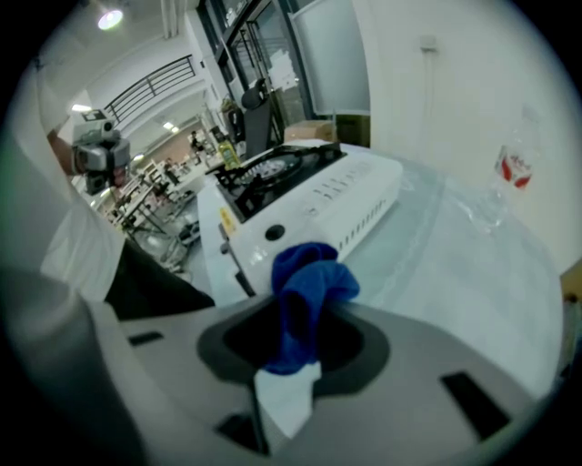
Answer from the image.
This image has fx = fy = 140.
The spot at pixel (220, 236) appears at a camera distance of twenty-eight centimetres.
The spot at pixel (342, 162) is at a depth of eighteen centimetres.
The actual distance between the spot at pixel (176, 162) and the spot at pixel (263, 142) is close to five hundred fifty-nine centimetres.
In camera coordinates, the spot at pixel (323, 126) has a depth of one hundred three centimetres.
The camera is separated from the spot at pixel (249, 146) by ninety-seven centimetres.
